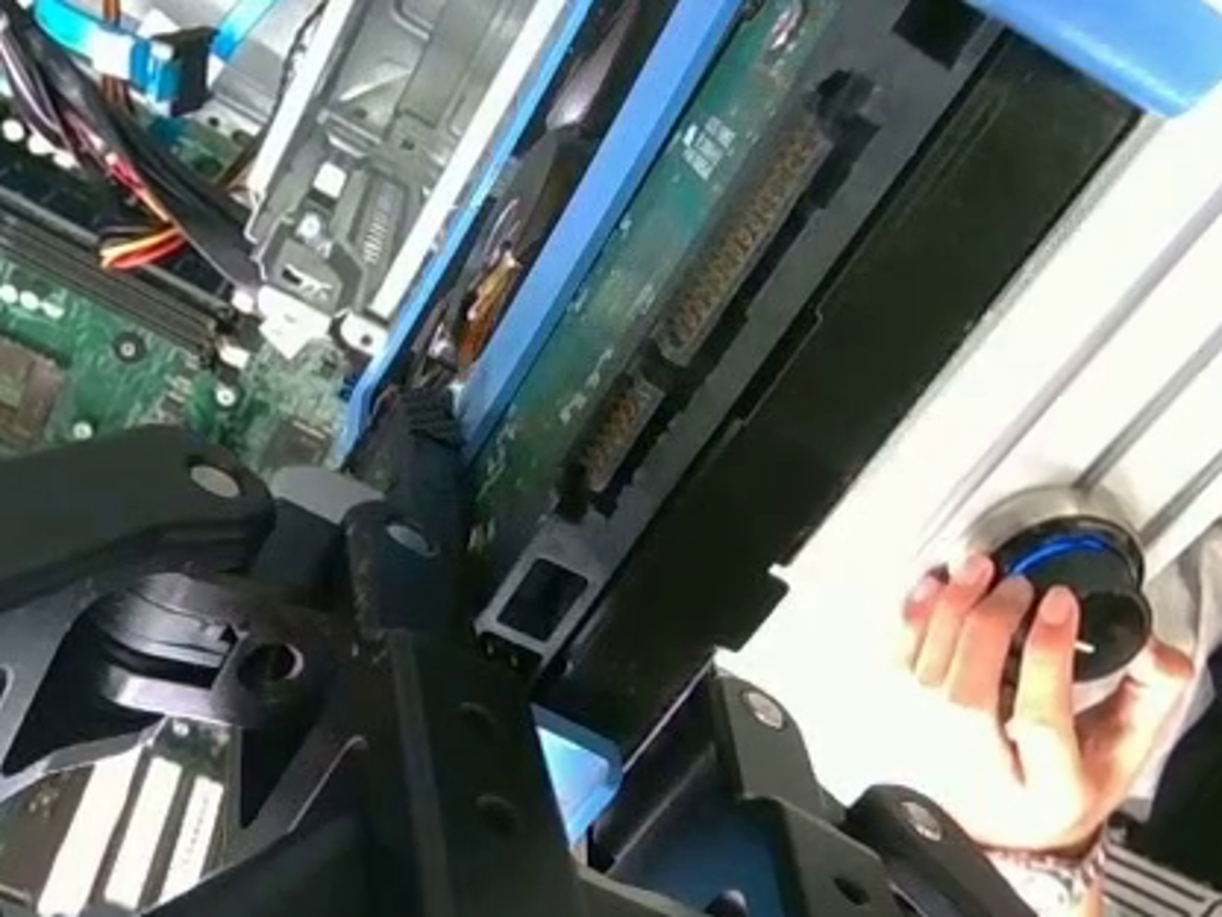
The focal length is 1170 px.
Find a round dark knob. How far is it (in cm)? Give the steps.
Pixel: (1082, 554)
Endpoints: (1041, 522), (1137, 651)
Span in pixels = √((1137 - 1041)² + (651 - 522)²) = 161 px
True span ≈ 6.0 cm
Distance = focal length · true span / span in pixels = 1170 · 6.0 / 161 = 43.6 cm
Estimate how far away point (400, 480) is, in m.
0.136
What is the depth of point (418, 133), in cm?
25.5
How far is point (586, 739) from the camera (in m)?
0.126
